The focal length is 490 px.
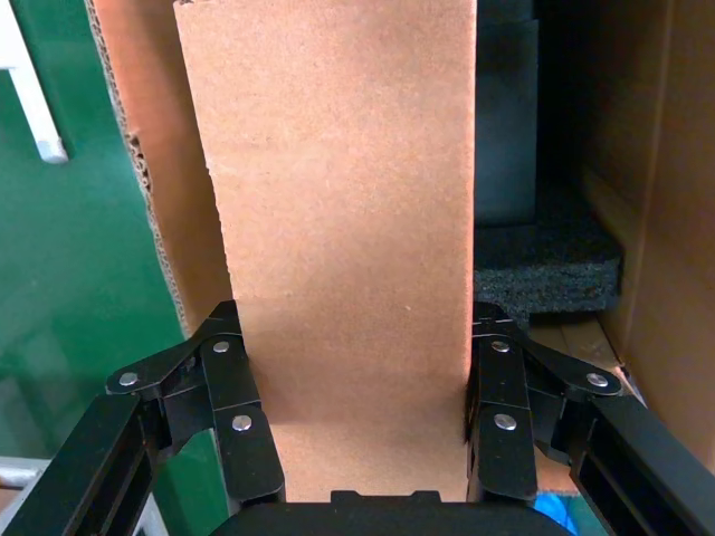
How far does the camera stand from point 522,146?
44.5cm

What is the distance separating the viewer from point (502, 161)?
0.450 m

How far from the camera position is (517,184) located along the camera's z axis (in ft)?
1.479

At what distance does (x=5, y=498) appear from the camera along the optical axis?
1.063 meters

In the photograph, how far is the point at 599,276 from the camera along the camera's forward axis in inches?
14.50

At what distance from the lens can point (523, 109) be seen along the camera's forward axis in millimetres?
440

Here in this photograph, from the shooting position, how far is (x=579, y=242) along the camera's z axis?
1.291 ft
